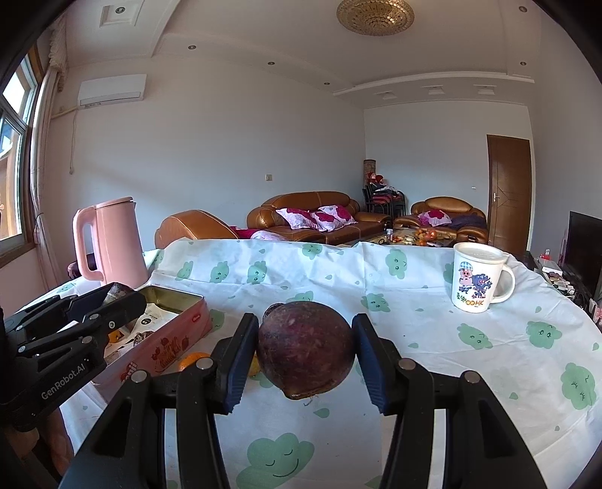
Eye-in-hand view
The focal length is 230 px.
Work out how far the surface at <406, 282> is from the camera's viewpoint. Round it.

40 cm

